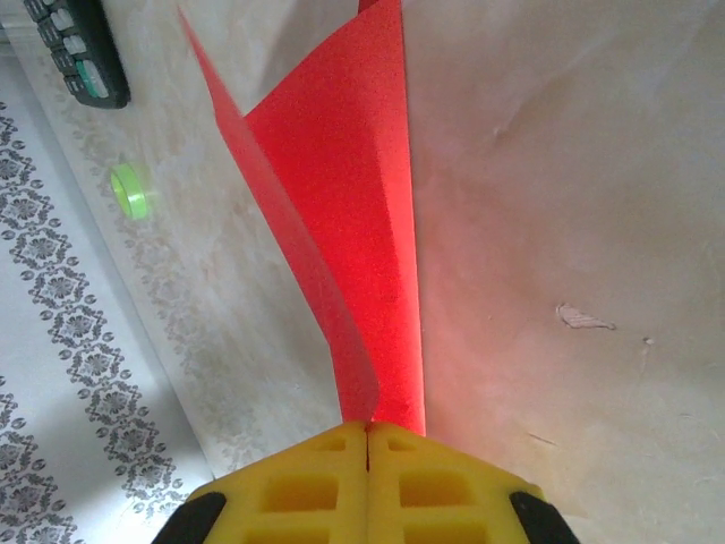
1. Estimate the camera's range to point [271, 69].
Approx. 0.158 m
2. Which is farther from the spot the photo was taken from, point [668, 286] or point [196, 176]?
Point [196, 176]
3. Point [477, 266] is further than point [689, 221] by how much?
Approx. 0.041 m
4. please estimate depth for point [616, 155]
Approx. 0.083 m
